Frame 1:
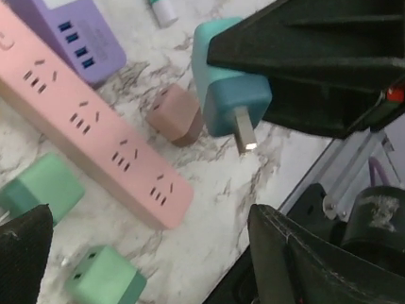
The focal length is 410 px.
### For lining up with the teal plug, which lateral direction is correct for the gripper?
left

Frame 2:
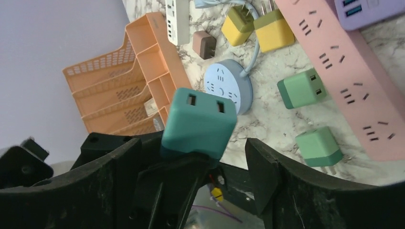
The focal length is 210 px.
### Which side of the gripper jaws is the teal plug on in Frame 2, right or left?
right

